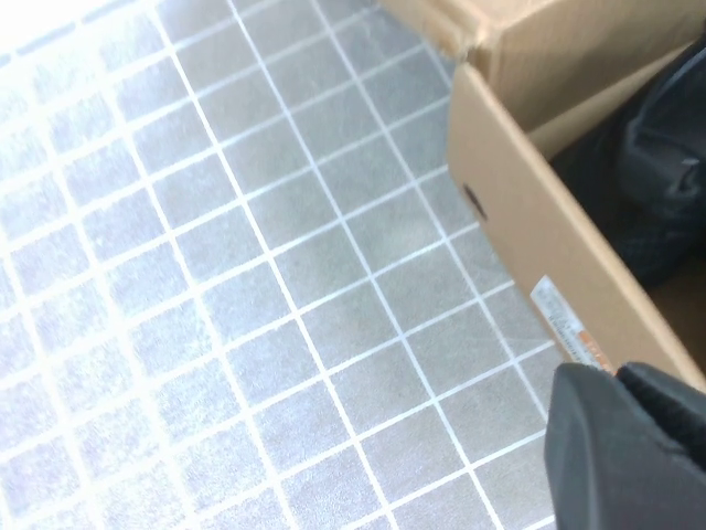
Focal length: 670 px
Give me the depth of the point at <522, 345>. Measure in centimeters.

approx. 36.5cm

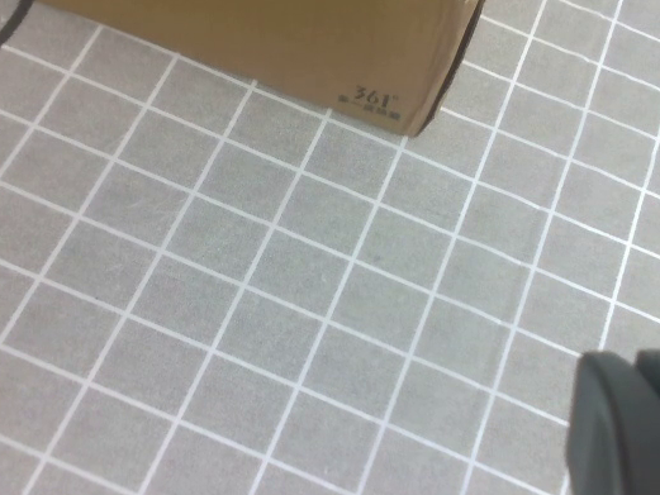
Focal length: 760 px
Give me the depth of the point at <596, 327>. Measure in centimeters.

approx. 42.4cm

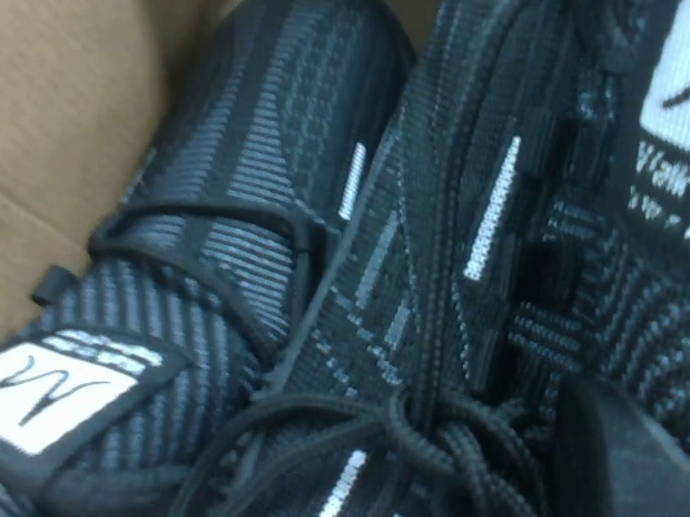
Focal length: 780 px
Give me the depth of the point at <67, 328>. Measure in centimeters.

approx. 16.1cm

